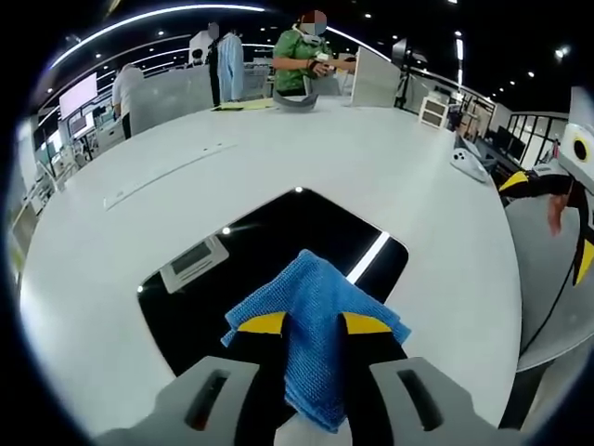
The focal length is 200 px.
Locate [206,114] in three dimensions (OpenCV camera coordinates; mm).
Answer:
(-419, -467, 638)

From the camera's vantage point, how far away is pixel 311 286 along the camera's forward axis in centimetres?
13.2

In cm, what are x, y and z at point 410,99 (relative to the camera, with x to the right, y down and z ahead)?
(104.2, -129.1, 148.0)

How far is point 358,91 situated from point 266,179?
3.086 feet

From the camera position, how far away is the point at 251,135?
1.378ft

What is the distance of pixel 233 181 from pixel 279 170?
0.074 meters

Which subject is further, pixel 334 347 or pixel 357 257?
pixel 357 257

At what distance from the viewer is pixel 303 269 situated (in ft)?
0.454

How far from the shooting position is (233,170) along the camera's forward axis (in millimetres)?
289

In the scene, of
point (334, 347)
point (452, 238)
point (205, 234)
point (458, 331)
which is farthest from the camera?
point (452, 238)

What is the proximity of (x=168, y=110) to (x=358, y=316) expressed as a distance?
1.100 meters

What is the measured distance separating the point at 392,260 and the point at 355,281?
0.155ft

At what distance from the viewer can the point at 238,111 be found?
639 mm

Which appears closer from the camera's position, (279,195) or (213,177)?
(279,195)

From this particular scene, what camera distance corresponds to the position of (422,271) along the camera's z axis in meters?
0.176

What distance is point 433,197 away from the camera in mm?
287

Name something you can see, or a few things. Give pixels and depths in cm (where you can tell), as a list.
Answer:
- white table (389, 158): 38.0 cm
- blue cleaning cloth (310, 321): 11.4 cm
- dark rectangular mirror (277, 251)

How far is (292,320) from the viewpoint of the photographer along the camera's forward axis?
117 millimetres
